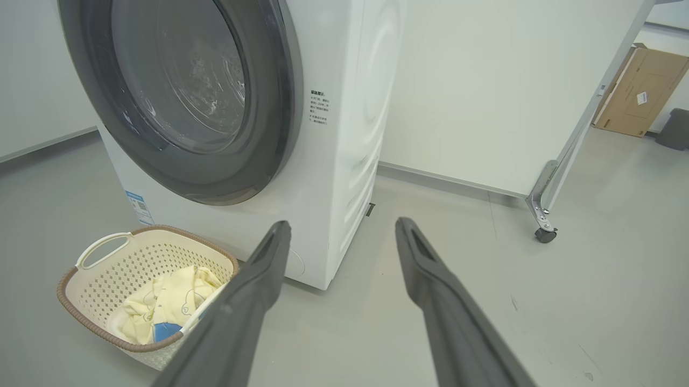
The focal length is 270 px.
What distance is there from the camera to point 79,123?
1093 mm

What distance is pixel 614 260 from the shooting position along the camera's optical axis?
0.83 m

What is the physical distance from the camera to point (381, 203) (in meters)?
0.98

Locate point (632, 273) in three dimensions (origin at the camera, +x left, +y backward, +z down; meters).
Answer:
(-0.902, -0.789, 0.252)

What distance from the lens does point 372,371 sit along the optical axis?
509mm

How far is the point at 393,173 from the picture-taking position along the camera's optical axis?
1.19 metres

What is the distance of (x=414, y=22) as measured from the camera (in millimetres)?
811

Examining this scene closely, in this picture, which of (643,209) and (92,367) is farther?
(643,209)

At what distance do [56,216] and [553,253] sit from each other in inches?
60.99

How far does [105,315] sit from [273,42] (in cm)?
61.5

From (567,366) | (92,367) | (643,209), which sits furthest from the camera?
(643,209)

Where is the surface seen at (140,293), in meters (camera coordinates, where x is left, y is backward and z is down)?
(0.440, -0.577, 0.221)

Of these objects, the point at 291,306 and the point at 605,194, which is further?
the point at 605,194

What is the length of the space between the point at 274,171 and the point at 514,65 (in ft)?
2.69

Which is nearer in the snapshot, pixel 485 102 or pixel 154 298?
pixel 154 298

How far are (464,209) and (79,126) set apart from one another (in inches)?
63.15

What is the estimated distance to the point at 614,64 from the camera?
73.9cm

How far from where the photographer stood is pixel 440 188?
1.12m

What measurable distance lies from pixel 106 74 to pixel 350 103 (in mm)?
470

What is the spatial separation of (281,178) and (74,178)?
3.243 feet

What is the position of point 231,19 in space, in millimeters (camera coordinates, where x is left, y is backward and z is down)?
(147, -353, -231)

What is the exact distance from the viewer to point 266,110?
38.8 centimetres

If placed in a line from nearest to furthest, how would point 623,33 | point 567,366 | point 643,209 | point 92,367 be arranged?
1. point 92,367
2. point 567,366
3. point 623,33
4. point 643,209
